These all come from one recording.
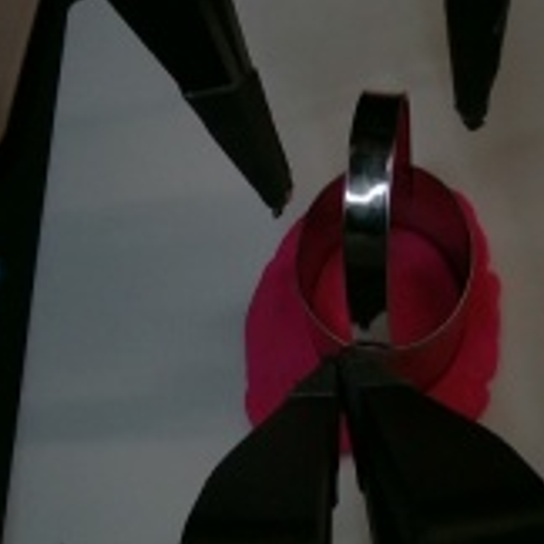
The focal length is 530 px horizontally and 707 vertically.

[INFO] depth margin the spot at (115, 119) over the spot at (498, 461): 7.0 inches
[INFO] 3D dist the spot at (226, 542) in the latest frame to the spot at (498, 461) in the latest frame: 1.7 inches
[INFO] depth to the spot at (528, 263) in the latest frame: 7.0 inches
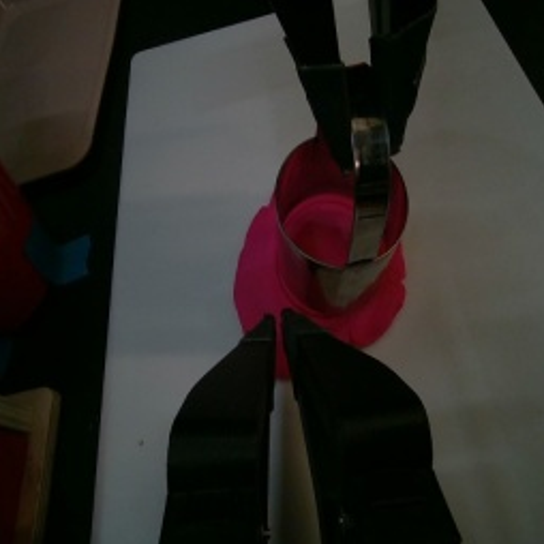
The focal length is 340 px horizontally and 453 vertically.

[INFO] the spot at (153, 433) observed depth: 6.2 inches
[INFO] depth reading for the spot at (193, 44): 10.1 inches
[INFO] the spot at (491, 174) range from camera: 7.1 inches
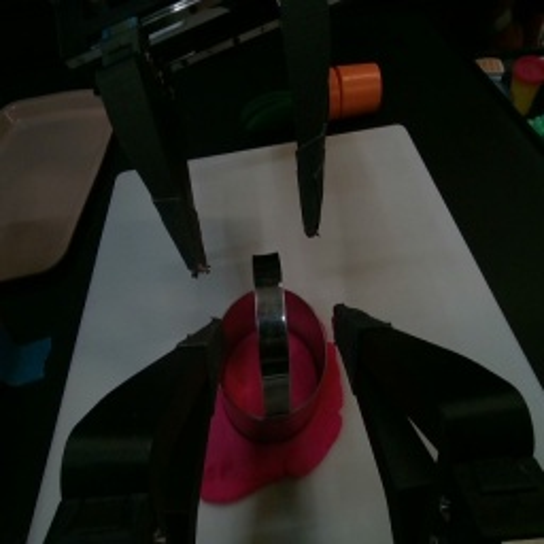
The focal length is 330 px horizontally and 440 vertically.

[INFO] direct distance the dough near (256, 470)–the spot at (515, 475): 4.4 inches
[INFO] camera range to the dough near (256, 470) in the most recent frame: 6.2 inches
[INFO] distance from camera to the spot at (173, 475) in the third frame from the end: 7.0 inches
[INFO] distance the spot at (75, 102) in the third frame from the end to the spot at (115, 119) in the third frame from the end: 1.0 inches
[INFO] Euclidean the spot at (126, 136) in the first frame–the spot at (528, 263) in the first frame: 7.0 inches
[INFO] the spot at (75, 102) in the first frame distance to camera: 10.5 inches
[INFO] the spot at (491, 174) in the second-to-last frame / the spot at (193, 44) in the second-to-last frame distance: 8.5 inches
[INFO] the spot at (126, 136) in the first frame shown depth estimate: 9.8 inches
